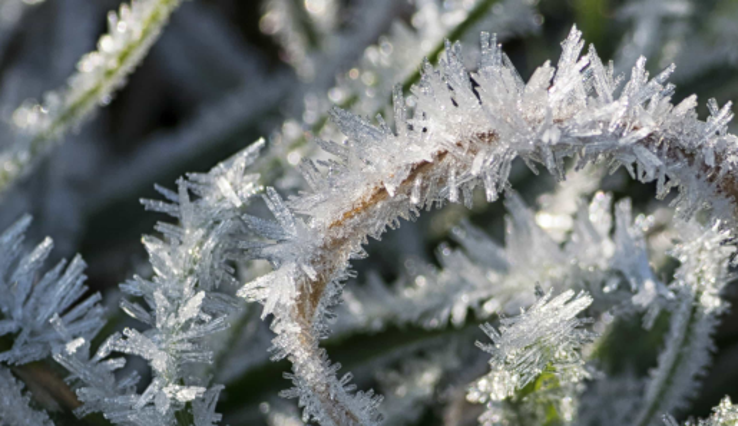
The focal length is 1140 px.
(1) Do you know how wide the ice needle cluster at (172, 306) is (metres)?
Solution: 0.010 m
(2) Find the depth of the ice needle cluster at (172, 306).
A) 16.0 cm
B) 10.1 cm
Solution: B
